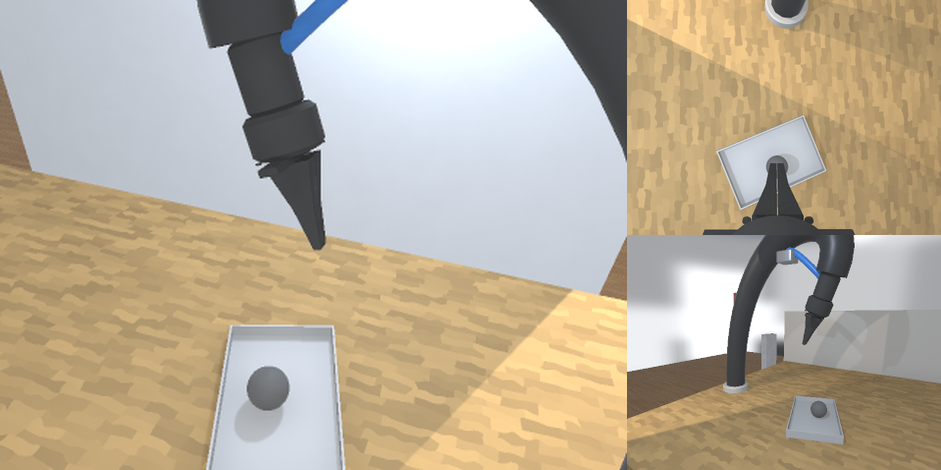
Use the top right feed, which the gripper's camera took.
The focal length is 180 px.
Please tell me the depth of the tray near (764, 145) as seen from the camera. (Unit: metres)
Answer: 0.372m
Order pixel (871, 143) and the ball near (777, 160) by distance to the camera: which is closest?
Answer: The ball near (777, 160)
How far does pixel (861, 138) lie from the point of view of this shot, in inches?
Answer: 16.2in
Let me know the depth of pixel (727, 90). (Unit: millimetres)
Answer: 368mm
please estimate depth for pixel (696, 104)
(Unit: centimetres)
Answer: 35.6cm
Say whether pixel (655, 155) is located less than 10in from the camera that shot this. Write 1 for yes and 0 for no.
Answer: 0
